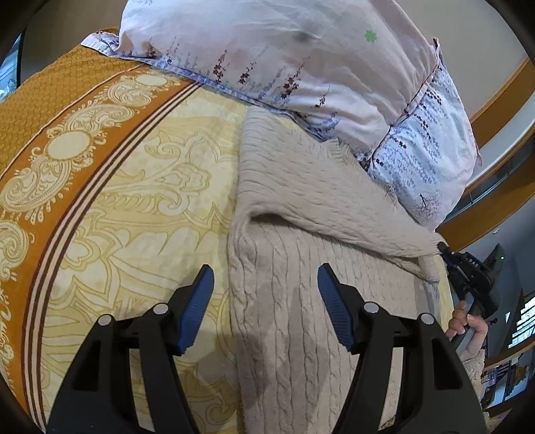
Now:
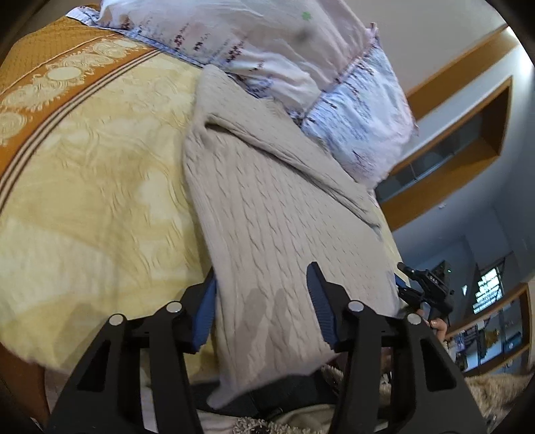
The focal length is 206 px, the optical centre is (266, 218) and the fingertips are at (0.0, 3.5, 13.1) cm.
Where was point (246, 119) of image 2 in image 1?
[301, 191]
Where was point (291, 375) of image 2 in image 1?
out of view
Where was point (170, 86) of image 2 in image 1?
[212, 149]
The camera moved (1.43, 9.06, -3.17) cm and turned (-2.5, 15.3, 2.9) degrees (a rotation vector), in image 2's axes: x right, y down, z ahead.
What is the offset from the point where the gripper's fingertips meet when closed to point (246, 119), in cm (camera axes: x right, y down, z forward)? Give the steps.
In image 1: (301, 191)
Lens distortion: too large to triangulate
Estimated depth ~ 24.6 cm
Right of the camera ~ -2.6 cm
Down from the camera ~ -13.0 cm
Offset = (right, down, depth) - fingertips = (-2.6, -13.0, 24.6) - (0.0, 3.5, 13.1) = (-2.6, -16.5, 11.5) cm
Between the fingers? no
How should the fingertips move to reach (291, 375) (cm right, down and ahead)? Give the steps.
In image 1: out of view, so can't triangulate
Estimated depth ~ 13.9 cm
Right of the camera ~ 2.2 cm
Down from the camera ~ 13.7 cm
Offset = (right, down, depth) - fingertips = (2.2, 13.7, 13.9) - (0.0, 3.5, 13.1) = (2.2, 10.2, 0.8) cm
Between the fingers? no
